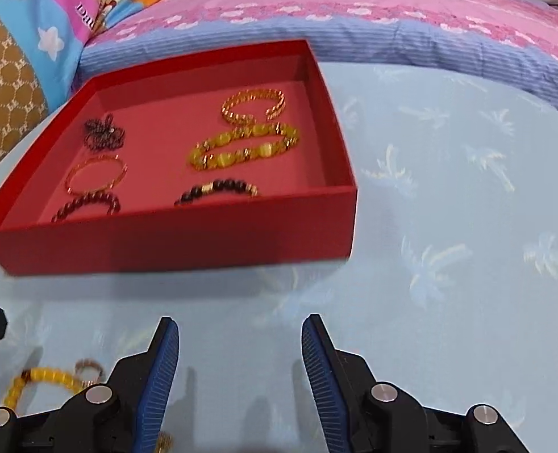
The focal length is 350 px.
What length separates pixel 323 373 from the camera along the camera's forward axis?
0.093 meters

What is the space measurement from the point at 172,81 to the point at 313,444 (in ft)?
1.157

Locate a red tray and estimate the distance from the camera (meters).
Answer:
[180, 245], 0.179 meters

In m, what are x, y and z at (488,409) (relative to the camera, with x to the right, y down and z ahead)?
(0.054, 0.044, 0.068)

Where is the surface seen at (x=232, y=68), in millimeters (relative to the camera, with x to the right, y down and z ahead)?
(-45, -164, 338)

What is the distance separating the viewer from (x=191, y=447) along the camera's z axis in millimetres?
131

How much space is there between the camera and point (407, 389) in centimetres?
14.2

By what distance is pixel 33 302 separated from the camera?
189mm

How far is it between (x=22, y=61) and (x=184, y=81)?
254mm

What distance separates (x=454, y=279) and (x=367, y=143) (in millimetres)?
130

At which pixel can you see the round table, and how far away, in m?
(492, 313), 0.160 m

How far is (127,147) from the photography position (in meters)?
0.299

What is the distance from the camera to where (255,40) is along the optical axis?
422 millimetres

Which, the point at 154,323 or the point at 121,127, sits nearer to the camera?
the point at 154,323

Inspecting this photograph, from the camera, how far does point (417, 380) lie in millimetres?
144

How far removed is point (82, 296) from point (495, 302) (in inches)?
9.54

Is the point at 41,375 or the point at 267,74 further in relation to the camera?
the point at 267,74

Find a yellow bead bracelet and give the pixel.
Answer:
(38,378)

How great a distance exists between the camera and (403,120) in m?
0.284

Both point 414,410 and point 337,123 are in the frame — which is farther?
point 337,123
